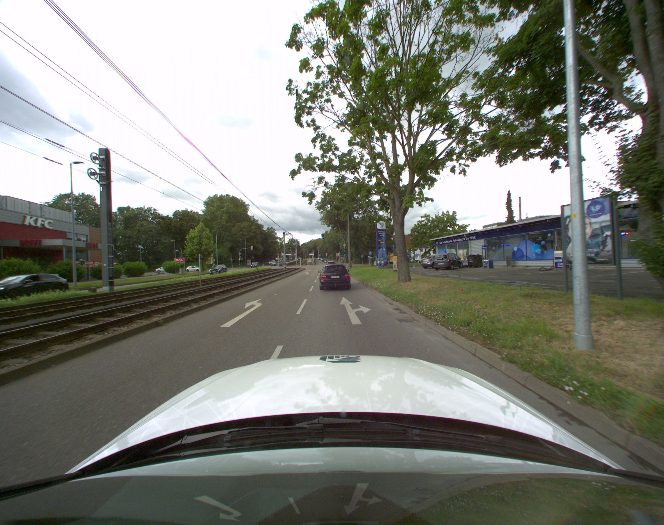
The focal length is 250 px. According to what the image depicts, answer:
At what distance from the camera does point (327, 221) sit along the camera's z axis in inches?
1624

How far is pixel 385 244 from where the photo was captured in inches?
1614

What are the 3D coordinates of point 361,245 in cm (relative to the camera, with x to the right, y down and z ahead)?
(462, -294, 4636)

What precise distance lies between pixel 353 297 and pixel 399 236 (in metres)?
4.30

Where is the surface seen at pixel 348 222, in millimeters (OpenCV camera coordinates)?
(1859, -6237, 40400)

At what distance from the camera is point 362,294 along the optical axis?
11.5 m

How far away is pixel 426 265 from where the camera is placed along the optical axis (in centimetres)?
3122

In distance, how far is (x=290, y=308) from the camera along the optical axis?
28.0 ft

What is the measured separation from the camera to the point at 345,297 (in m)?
10.8

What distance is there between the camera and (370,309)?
320 inches

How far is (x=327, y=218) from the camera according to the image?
42.3 metres

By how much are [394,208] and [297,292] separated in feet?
22.7

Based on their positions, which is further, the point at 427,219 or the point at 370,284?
the point at 427,219

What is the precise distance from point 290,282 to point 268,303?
9.48m

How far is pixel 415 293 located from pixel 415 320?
307cm

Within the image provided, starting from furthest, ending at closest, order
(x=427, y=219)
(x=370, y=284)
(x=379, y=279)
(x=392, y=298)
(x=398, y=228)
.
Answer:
(x=427, y=219) > (x=379, y=279) > (x=370, y=284) > (x=398, y=228) > (x=392, y=298)

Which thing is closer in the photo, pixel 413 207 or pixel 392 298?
pixel 392 298

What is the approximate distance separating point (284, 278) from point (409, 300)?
17664 mm

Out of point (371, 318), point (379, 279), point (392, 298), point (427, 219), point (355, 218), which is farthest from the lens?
point (427, 219)

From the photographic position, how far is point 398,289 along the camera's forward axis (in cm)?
1096

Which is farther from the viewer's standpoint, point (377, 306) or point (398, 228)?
point (398, 228)

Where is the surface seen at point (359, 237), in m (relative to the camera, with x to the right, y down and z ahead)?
(4.38, -4.49, 47.56)

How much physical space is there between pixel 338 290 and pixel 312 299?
330 centimetres
